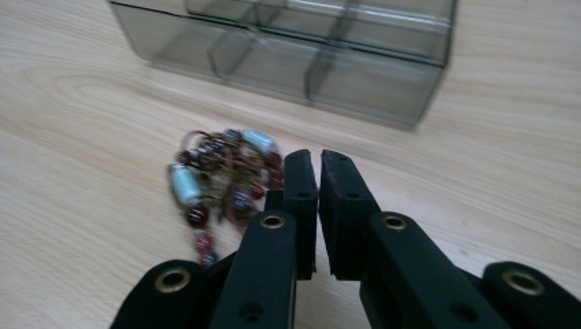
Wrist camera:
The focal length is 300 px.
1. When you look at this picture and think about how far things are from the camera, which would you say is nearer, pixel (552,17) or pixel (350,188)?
Pixel (350,188).
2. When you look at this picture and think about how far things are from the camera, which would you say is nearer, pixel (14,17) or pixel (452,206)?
Pixel (452,206).
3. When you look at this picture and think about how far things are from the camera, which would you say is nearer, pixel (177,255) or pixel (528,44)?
Pixel (177,255).
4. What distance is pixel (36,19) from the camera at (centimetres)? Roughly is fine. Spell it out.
Twenty-five centimetres.
